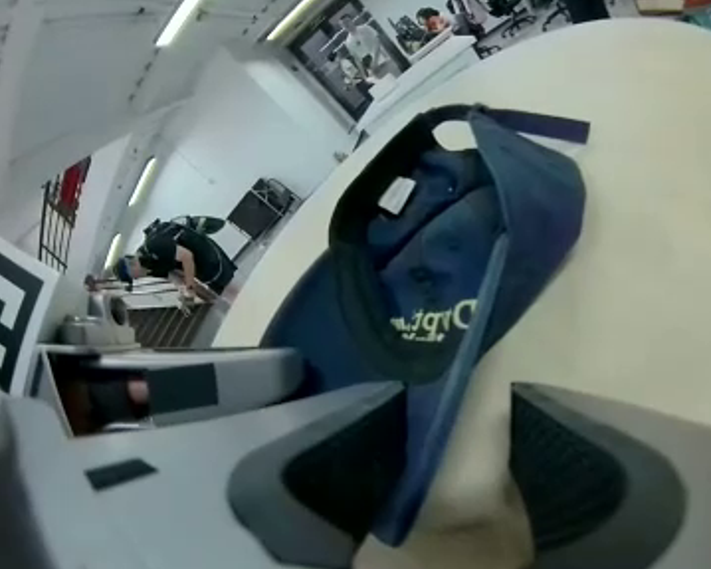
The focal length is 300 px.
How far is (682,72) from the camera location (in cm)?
10.3

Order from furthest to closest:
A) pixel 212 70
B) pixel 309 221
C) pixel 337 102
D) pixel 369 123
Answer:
pixel 337 102 → pixel 212 70 → pixel 369 123 → pixel 309 221

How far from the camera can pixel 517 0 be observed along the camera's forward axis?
2976mm

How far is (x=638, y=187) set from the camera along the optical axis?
11.1cm

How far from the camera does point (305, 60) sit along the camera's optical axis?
5043 millimetres

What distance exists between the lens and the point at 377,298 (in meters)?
0.16

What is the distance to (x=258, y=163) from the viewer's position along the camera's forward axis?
4.80 meters

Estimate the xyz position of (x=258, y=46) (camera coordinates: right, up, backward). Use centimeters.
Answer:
(-191.8, 382.7, -431.3)

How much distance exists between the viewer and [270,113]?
13.955ft

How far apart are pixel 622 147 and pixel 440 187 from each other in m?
0.14

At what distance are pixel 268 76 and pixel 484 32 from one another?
340.7 centimetres

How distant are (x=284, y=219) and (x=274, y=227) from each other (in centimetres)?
21.1

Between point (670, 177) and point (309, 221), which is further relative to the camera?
point (309, 221)

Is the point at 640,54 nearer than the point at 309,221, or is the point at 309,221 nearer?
the point at 640,54

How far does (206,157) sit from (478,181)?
5.67 meters

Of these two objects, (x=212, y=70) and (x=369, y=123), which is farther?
(x=212, y=70)

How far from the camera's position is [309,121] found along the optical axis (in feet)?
15.00

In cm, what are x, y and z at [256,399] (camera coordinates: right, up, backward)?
(-5.2, -5.8, -15.7)

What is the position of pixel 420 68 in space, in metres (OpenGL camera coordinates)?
(0.232, 0.952, -1.105)

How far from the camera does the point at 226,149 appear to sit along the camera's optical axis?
468.8 cm

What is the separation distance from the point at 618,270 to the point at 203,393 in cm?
20.7

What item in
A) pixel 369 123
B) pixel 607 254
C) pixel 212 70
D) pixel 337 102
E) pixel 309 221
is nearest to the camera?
pixel 607 254

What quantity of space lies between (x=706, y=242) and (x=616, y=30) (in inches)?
14.77
